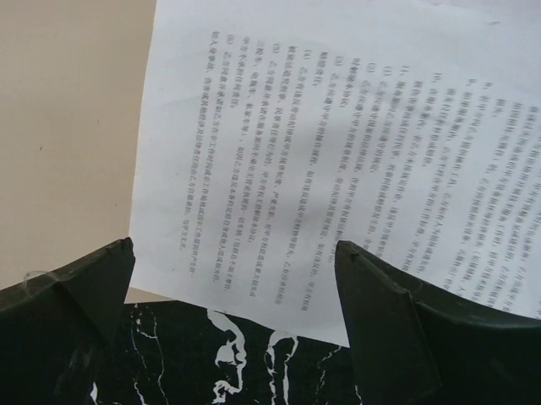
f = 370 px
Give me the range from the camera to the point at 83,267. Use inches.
Around 4.1 inches.
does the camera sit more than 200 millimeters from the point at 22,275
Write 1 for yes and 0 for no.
1
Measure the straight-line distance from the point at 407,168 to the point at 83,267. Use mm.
Somewhere around 178 millimeters.
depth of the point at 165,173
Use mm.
It's 234 millimeters away.
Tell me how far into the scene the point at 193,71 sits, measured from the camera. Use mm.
Somewhere near 217 millimeters.
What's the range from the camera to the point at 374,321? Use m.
Maybe 0.105 meters.
